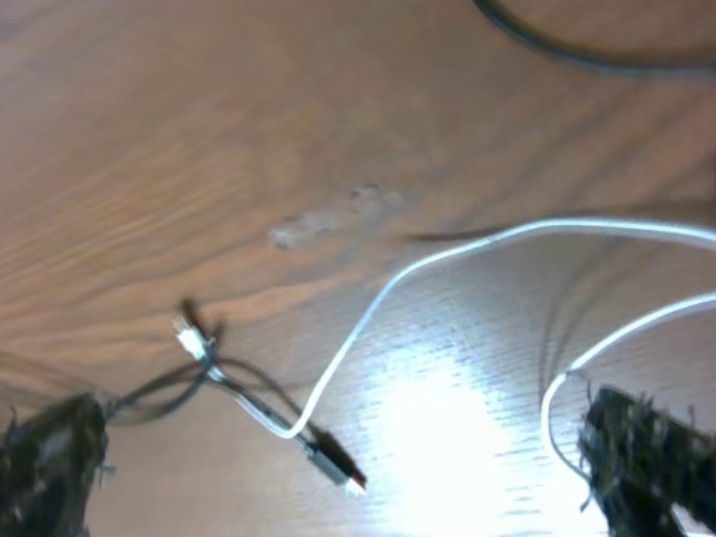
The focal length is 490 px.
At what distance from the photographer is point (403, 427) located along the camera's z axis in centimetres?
28.6

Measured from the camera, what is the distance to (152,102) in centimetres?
28.1

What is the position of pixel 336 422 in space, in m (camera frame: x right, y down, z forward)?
(-0.014, 0.096, 0.300)

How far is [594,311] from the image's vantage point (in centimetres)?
23.8

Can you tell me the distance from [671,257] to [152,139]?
283 mm

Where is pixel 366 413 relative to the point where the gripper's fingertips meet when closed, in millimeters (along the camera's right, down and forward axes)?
(10, 53, 197)

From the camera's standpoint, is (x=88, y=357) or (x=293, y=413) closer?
(x=293, y=413)

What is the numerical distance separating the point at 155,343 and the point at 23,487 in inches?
10.55

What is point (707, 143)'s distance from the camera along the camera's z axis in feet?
0.682

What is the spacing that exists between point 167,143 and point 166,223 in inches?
1.94

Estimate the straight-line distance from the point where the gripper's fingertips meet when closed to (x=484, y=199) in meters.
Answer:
0.174

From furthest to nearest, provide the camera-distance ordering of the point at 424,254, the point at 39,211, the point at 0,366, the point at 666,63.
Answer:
the point at 0,366 > the point at 39,211 > the point at 424,254 > the point at 666,63

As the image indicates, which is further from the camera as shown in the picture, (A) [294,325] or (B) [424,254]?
(A) [294,325]

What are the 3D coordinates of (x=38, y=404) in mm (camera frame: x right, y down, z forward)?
(-265, 113, 384)

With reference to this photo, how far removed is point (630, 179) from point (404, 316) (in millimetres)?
126

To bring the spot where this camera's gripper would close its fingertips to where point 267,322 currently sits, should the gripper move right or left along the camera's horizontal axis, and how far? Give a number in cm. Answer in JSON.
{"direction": "left", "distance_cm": 5.1}

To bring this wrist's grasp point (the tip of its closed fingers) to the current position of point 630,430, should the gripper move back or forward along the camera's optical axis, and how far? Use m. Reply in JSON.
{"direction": "back", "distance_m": 0.017}

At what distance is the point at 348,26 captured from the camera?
0.238m

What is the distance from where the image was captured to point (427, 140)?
0.790 ft

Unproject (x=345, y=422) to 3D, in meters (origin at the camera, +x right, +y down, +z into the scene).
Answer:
(-0.008, 0.095, 0.298)

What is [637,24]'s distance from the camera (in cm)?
20.4

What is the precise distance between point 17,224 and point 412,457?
321mm

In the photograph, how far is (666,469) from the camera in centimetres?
6.8

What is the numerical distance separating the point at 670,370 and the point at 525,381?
65 mm

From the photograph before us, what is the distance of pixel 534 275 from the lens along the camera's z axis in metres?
0.242

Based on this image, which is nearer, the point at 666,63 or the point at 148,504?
the point at 666,63

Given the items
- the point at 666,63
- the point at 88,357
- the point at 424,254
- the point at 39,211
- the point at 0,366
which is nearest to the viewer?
the point at 666,63
